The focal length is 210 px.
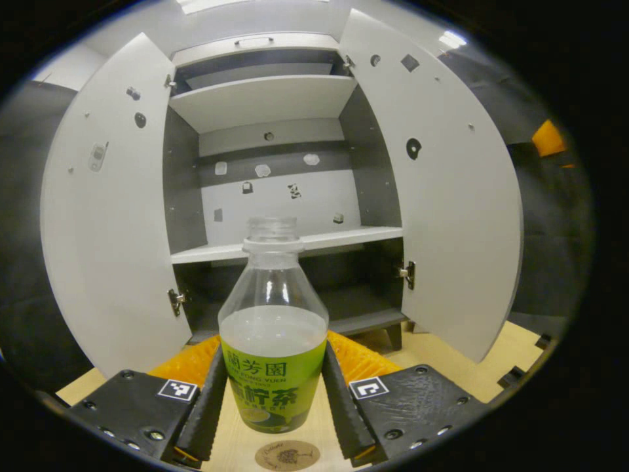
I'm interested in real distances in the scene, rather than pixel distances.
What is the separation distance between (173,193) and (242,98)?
13.32 inches

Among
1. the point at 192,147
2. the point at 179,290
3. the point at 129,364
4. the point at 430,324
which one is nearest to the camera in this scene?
the point at 129,364

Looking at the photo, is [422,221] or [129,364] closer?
[129,364]

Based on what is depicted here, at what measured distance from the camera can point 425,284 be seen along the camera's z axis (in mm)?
312

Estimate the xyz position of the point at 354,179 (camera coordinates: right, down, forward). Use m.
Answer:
(0.133, -0.200, 0.639)

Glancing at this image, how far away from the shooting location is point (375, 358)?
0.307 ft

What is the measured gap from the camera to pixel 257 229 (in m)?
0.095

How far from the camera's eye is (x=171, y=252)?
1.100ft

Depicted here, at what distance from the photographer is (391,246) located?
43.0 centimetres

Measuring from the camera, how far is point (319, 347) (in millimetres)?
91

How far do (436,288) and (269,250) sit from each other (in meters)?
0.304

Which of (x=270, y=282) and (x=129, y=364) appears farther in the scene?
(x=129, y=364)

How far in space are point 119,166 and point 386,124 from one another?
0.473 m

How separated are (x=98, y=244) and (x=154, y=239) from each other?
0.134m

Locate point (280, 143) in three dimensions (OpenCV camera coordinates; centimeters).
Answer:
(-9.4, -32.8, 59.2)

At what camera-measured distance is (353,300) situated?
18.71 inches

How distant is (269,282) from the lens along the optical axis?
0.092m
